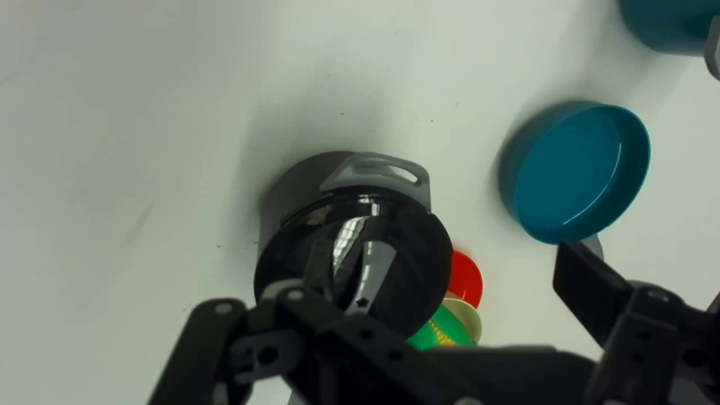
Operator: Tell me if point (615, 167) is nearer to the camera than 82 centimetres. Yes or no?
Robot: yes
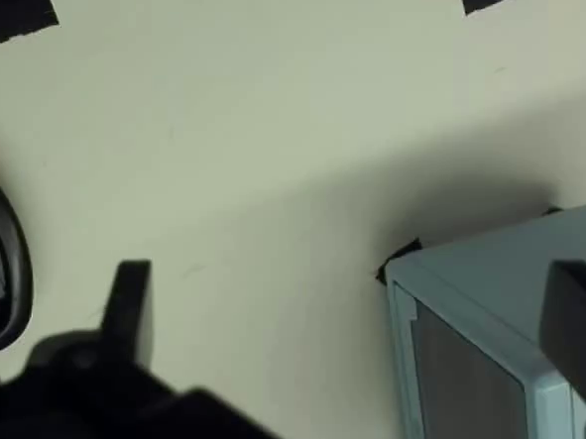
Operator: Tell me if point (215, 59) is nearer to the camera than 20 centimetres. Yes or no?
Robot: no
